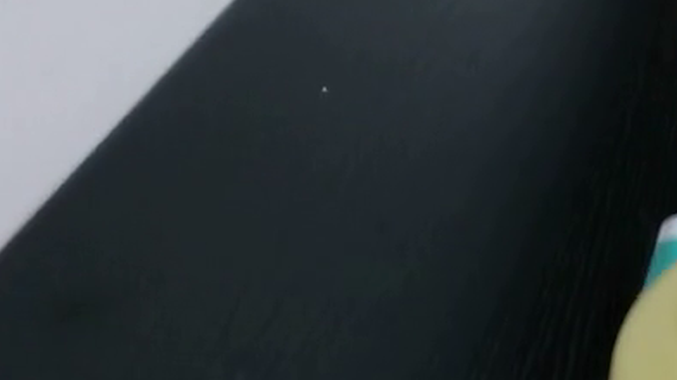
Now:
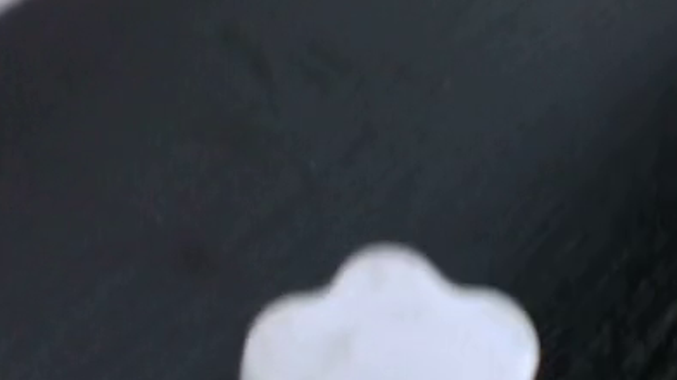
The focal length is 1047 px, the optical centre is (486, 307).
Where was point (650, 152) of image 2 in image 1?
[440, 368]
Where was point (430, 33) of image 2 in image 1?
[210, 338]
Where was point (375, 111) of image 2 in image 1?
out of view
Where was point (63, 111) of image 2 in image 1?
out of view
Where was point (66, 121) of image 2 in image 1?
out of view
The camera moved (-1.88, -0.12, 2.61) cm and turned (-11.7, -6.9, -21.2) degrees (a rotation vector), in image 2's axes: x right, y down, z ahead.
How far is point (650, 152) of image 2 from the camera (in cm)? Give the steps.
Match in image 1: (440, 368)
Lens distortion: small
Corrected for the turn = (440, 368) rotated by (11.7, 6.9, 21.2) degrees = (584, 160)
Parallax in x = 584 - 650 = -66 px
Pixels from centre = 584 - 486 = 98 px
Depth = (focal length * move right - pixels from centre * move ahead) / parallax = (1047 * (-1.88) - 98 * 2.61) / (-66) = (-1968.36 - 255.78) / (-66) = -2224.14 / (-66) = 33.7 cm
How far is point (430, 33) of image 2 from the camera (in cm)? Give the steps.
Match in image 1: (210, 338)
Lens distortion: small
Corrected for the turn = (210, 338) rotated by (11.7, 6.9, 21.2) degrees = (381, 49)
Parallax in x = 381 - 430 = -49 px
Pixels from centre = 381 - 486 = -105 px
Depth = (focal length * move right - pixels from centre * move ahead) / parallax = (1047 * (-1.88) - (-105) * 2.61) / (-49) = (-1968.36 - (-274.05)) / (-49) = -1694.31 / (-49) = 34.6 cm
